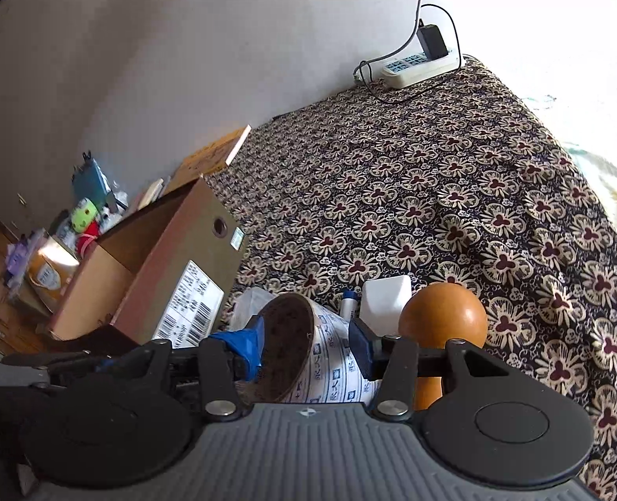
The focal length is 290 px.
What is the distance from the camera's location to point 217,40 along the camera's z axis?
536mm

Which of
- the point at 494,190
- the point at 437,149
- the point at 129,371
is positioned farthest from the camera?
the point at 437,149

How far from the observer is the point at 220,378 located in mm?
68

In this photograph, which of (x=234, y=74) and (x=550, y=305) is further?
(x=234, y=74)

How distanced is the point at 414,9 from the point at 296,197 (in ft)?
1.608

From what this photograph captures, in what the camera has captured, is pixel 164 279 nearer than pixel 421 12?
Yes

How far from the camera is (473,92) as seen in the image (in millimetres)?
362

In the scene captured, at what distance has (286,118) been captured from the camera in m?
0.654

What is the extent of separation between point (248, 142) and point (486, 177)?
0.549 meters

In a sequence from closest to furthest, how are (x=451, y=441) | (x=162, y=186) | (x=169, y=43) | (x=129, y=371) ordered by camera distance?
(x=451, y=441)
(x=129, y=371)
(x=169, y=43)
(x=162, y=186)

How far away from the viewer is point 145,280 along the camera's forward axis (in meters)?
0.230

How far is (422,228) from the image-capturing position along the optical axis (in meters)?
0.261

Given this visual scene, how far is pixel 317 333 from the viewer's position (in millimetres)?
147

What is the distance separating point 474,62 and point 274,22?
16.77 inches

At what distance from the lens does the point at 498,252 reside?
0.646ft

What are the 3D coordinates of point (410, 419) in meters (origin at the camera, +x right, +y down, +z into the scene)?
(0.022, 0.037, 0.054)

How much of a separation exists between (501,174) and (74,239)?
1.229 m

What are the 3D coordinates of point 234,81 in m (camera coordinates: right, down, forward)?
(-0.183, -0.416, 0.621)

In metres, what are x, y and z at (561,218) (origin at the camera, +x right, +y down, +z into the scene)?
(0.221, -0.029, 0.185)

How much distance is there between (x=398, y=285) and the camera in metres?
0.216

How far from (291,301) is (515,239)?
0.190 metres

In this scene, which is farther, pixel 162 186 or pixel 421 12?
pixel 162 186

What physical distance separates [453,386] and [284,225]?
1.045ft
